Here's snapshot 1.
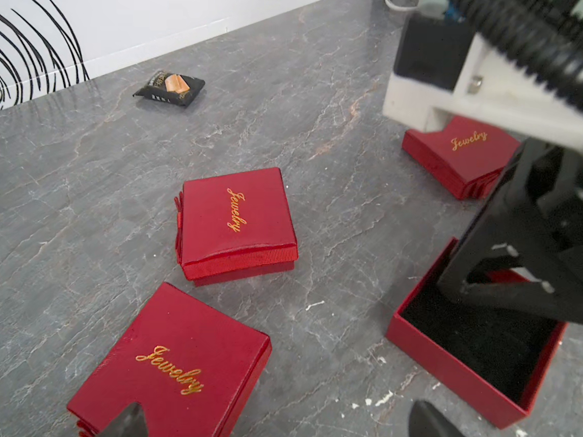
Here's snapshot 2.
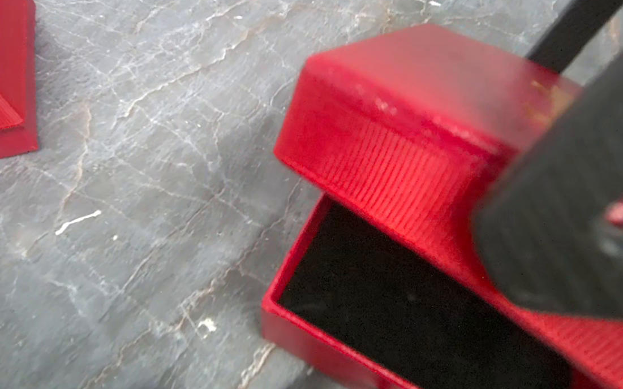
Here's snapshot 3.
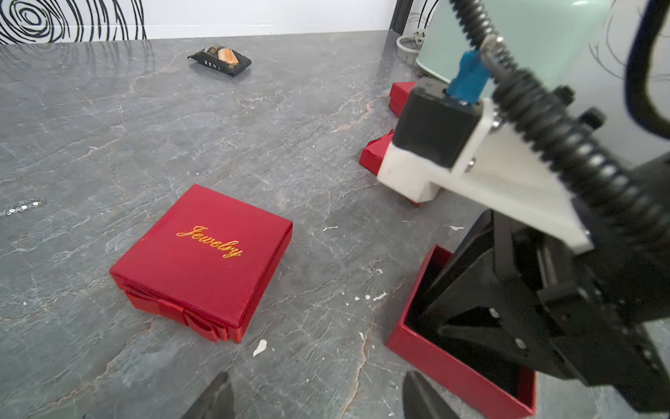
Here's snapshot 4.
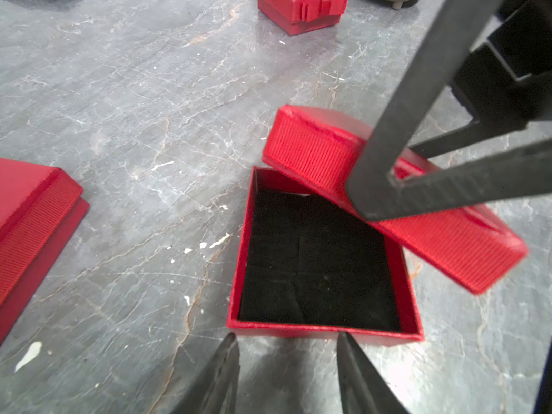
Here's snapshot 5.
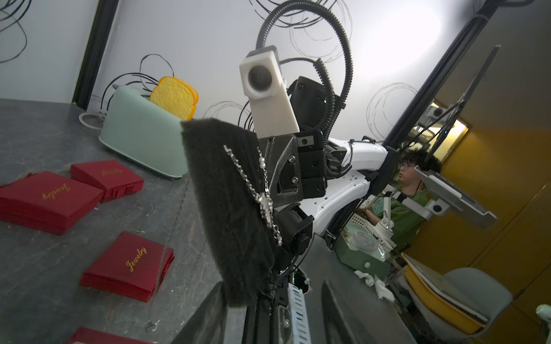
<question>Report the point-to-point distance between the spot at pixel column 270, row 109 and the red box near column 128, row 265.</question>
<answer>287 millimeters</answer>
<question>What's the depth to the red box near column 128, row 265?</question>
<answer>277 millimeters</answer>
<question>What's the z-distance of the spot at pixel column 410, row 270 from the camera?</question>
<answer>907 millimeters</answer>
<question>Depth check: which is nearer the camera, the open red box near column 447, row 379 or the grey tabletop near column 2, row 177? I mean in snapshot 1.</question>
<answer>the open red box</answer>
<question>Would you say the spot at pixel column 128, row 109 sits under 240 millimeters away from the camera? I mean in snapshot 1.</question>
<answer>no</answer>
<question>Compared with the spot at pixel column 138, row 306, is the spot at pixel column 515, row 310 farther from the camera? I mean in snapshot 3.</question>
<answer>no</answer>
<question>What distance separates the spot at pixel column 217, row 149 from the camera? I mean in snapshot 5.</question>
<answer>85 millimeters</answer>
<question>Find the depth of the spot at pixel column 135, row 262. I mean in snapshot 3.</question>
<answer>161 millimeters</answer>
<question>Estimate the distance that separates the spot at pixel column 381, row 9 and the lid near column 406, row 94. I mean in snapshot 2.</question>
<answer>159 millimeters</answer>
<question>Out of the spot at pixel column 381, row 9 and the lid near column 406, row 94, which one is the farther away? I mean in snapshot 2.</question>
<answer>the spot at pixel column 381, row 9</answer>
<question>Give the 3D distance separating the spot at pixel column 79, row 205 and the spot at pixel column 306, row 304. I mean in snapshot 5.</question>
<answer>455 millimeters</answer>
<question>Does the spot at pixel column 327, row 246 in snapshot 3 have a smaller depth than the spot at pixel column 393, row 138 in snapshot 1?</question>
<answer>yes</answer>
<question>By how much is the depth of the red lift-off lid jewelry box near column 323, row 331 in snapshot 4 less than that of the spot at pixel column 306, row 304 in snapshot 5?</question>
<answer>318 millimeters</answer>
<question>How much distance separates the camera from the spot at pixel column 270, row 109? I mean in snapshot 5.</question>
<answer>199 millimeters</answer>
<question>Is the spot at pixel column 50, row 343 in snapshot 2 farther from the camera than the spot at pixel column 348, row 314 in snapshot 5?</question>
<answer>yes</answer>
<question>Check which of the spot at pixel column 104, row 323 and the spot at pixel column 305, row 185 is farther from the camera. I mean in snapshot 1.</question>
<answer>the spot at pixel column 305, row 185</answer>
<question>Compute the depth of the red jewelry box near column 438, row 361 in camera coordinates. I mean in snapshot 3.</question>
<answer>176 millimeters</answer>
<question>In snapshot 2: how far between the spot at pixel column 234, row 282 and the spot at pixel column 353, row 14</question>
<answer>140 millimeters</answer>
